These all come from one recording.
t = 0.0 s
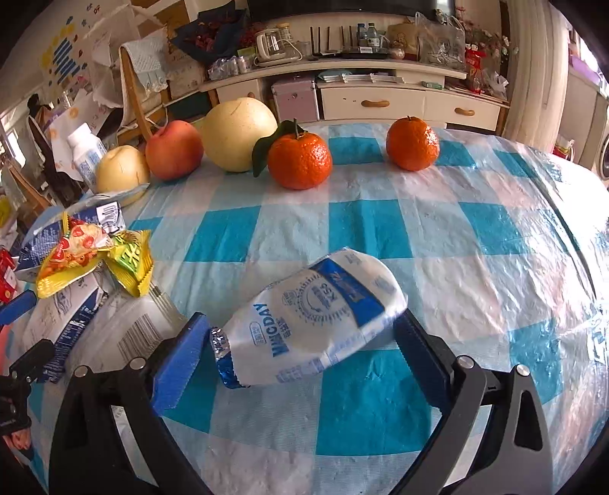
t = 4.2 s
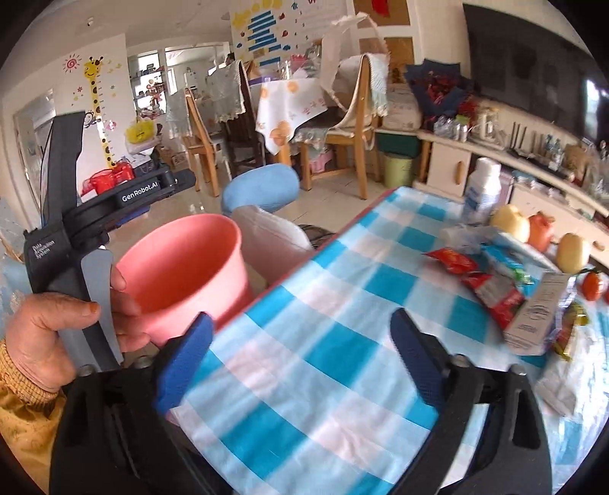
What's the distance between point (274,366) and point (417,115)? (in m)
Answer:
Estimated: 1.572 metres.
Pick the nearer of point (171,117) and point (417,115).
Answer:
Pretty sure it's point (417,115).
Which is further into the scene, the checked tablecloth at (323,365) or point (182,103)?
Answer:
Farther: point (182,103)
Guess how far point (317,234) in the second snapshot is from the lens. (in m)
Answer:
Point (317,234) in the second snapshot sits about 0.712 metres away.
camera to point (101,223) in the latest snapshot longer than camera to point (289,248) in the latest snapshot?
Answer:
No.
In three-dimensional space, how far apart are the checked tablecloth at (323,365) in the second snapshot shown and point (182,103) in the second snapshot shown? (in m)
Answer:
Around 1.775 metres.
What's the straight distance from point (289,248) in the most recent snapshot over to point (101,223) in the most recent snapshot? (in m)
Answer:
It comes to 0.278 metres.
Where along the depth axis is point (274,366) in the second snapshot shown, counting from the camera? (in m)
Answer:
Roughly 0.205 metres.
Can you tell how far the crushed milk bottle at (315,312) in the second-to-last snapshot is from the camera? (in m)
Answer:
0.100 metres or so.
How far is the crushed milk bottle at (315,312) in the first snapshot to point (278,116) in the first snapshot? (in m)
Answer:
Roughly 1.222 metres in a straight line.
